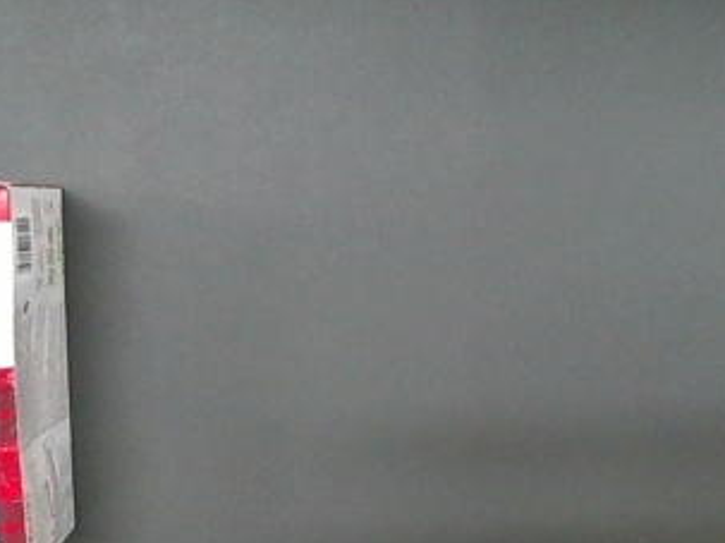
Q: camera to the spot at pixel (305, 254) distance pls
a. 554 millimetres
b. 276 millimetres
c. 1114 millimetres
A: a
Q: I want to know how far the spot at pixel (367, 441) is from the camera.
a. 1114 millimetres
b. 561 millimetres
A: b
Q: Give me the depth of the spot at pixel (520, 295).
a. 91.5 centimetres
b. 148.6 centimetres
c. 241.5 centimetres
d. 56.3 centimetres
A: d
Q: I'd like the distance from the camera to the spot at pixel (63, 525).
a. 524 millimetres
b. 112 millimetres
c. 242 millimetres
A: a
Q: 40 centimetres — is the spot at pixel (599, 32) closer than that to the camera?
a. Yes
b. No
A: b
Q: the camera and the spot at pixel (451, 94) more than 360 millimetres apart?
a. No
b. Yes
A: b
